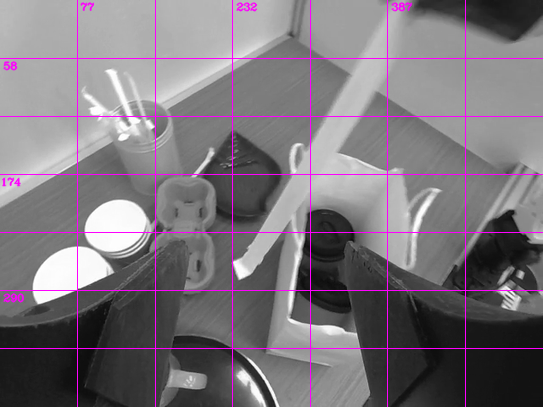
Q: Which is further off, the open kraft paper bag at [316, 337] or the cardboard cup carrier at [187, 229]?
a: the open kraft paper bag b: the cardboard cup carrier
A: b
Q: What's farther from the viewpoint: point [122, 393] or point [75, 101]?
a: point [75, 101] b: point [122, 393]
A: a
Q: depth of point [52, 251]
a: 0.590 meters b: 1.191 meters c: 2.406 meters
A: a
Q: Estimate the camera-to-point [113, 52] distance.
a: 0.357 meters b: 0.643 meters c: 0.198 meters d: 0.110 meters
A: b
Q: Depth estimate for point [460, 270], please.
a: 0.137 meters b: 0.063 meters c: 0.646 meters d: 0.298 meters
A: c
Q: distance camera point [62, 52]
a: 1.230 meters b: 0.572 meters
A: b
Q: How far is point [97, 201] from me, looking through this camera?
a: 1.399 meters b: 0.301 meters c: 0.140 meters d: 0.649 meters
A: d
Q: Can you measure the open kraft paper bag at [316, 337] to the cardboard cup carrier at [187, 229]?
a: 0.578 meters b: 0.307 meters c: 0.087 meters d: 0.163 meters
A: b
